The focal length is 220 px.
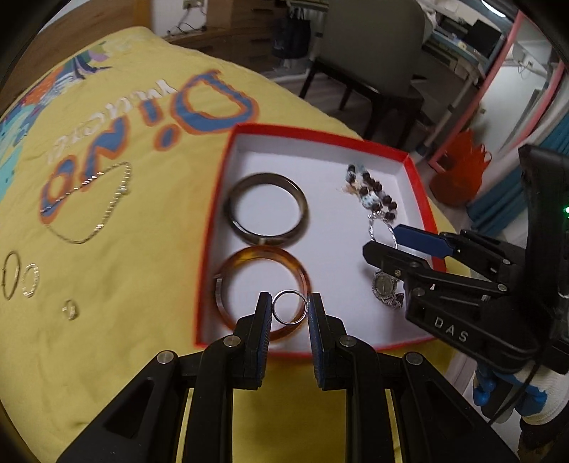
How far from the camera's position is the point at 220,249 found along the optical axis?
0.550 feet

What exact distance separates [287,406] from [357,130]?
1315 mm

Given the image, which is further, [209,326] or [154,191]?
[154,191]

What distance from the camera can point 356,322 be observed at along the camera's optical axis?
16.9 centimetres

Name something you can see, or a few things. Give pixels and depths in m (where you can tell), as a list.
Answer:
- chain necklace [91, 205]
- orange bag [459, 175]: 0.857 m
- gold bangle [9, 274]
- small silver ring [289, 311]
- red jewelry box [322, 136]: 0.209 m

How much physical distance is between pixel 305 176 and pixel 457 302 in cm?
18.4

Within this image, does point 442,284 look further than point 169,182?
No

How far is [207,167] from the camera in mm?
207

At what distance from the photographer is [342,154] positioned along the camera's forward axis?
0.746 ft

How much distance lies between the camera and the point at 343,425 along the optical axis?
127 millimetres

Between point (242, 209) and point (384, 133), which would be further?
point (384, 133)

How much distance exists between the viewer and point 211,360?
0.065m

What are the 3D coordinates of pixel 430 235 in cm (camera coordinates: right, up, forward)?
(11.3, 0.6, 15.0)

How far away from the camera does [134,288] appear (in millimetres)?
146

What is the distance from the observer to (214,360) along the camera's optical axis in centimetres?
6.5

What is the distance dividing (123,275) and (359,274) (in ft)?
0.687

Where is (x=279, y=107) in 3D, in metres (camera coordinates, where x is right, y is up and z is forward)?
(-0.015, 0.209, 0.291)

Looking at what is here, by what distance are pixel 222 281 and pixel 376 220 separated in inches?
6.30
